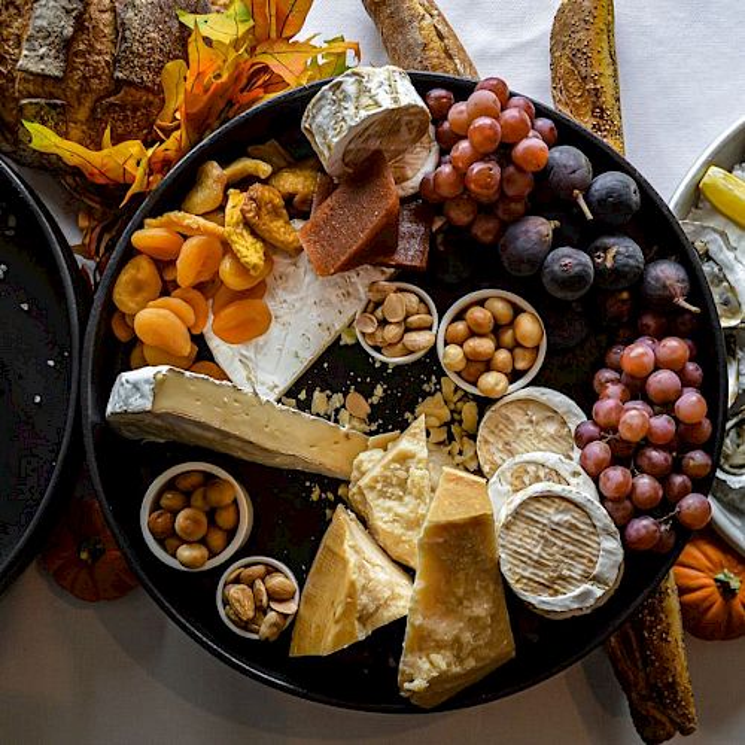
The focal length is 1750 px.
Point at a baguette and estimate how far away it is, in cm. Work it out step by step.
Pixel: (654, 666)
Edges: (660, 741), (668, 574)
Size in pixels = sqrt((668 - 660)^2 + (741 - 574)^2) = 167 px
True size: about 10.8 cm
Distance = focal length * true size / size in pixels = 1750 * 10.8 / 167 = 113.2 cm
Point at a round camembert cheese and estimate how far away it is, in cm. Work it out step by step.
Pixel: (559, 550)
Edges: (525, 489), (592, 610)
Size in pixels = sqrt((592 - 525)^2 + (610 - 489)^2) = 138 px
True size: about 8.3 cm
Distance = focal length * true size / size in pixels = 1750 * 8.3 / 138 = 105.3 cm
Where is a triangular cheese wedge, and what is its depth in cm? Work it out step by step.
Pixel: (455, 598)
Edges: (440, 702), (467, 476)
Size in pixels = sqrt((467 - 440)^2 + (702 - 476)^2) = 228 px
True size: about 13.7 cm
Distance = focal length * true size / size in pixels = 1750 * 13.7 / 228 = 105.2 cm
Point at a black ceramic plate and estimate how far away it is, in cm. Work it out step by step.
Pixel: (406, 383)
Edges: (137, 571), (696, 262)
Size in pixels = sqrt((696 - 137)^2 + (571 - 262)^2) = 639 px
True size: about 40.1 cm
Distance = focal length * true size / size in pixels = 1750 * 40.1 / 639 = 109.8 cm
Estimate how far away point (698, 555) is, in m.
1.161
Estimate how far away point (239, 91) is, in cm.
114.3
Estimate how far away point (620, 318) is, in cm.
109.2
